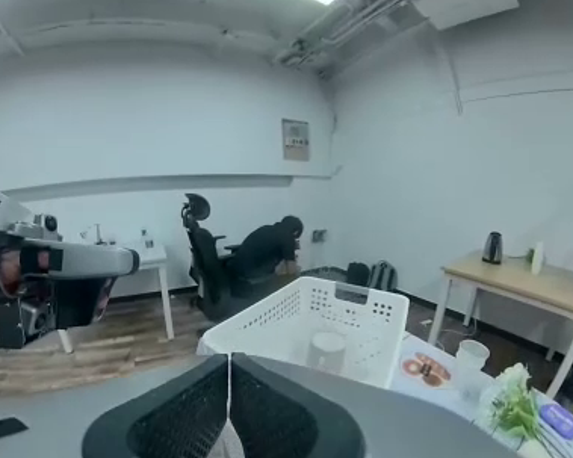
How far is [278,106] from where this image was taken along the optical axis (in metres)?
2.95

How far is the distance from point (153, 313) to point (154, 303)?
0.26 m

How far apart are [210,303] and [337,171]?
272.9cm

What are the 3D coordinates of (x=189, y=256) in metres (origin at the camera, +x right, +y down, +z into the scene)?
(-1.156, 0.326, 2.566)

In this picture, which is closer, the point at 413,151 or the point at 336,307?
the point at 336,307

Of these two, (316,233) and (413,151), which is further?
(316,233)

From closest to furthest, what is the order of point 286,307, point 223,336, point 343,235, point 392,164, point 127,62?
point 223,336
point 286,307
point 127,62
point 392,164
point 343,235

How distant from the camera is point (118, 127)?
6.325ft

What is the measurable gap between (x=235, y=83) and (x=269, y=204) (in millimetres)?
1627

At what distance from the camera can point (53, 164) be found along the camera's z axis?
1578 millimetres

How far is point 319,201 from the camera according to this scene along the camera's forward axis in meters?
3.51

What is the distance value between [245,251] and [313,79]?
114.21 inches

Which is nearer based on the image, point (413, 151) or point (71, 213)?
point (71, 213)

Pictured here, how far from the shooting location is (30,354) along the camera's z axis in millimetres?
983

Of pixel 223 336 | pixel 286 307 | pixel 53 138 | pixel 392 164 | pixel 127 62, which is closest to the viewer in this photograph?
pixel 223 336

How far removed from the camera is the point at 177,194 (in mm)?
2422

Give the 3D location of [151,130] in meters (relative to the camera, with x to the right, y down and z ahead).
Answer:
(-1.423, -1.125, 2.133)

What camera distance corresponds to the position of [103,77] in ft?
5.74

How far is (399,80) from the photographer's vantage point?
2491mm

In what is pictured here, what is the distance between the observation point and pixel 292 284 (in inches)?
21.28

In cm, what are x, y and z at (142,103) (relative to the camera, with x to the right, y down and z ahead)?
(-150.1, -143.9, 203.5)

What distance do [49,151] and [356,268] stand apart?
3878mm

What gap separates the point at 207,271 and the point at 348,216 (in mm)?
2415
